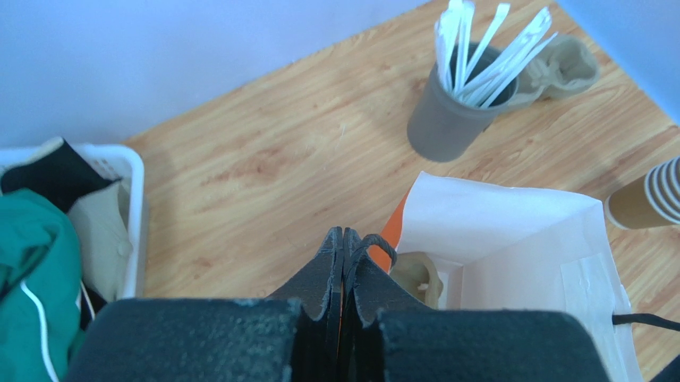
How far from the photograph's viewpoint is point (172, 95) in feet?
1.699

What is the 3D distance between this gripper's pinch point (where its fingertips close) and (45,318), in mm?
328

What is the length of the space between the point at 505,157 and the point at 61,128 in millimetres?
659

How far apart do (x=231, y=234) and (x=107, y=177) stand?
0.177 meters

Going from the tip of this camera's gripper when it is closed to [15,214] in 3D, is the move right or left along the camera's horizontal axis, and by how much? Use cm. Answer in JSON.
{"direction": "left", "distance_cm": 29.7}

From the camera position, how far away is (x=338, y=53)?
616 millimetres

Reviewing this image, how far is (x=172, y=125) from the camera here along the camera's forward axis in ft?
1.809

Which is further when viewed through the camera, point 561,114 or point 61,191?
point 561,114

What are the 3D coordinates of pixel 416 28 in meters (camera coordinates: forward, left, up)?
(0.647, -0.134, 0.312)

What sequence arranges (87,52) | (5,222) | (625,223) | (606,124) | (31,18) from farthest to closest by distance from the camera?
(606,124) > (625,223) > (87,52) > (31,18) > (5,222)

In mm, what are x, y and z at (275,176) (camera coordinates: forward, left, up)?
(535, 108, 28)

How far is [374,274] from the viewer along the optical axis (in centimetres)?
9.2

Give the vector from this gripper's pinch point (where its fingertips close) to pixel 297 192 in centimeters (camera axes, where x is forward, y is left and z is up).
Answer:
(38.0, 7.1, 2.2)

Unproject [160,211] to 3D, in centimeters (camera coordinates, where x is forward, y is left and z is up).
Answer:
(50.7, 27.2, -2.5)

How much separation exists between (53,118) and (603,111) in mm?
862

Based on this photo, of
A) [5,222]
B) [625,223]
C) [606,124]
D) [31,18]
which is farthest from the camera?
[606,124]

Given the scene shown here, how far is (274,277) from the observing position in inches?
19.19

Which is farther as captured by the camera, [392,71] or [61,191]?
[392,71]

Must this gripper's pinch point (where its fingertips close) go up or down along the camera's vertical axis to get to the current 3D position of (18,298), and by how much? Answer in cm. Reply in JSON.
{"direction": "down", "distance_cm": 7.5}

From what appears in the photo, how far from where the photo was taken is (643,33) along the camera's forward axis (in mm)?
651

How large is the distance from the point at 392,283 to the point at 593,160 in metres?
0.647

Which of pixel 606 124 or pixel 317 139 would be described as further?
pixel 606 124

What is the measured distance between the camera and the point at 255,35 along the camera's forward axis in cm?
50.9

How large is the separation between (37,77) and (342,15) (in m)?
0.426

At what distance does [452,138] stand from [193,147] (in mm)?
395

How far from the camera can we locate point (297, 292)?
0.080 meters

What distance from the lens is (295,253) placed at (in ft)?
1.639
